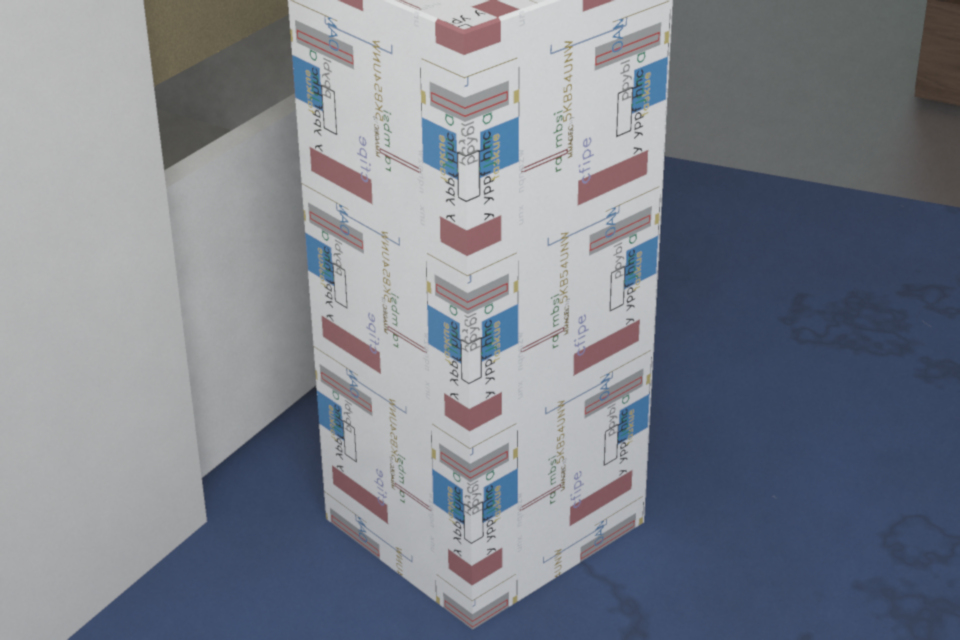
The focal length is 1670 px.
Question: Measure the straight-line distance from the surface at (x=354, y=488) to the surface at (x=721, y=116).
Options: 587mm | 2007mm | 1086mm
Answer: 2007mm

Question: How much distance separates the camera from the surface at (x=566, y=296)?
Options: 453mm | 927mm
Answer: 453mm

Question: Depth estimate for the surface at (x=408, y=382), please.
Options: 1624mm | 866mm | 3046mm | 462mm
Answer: 462mm

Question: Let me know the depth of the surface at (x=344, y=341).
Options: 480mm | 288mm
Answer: 480mm

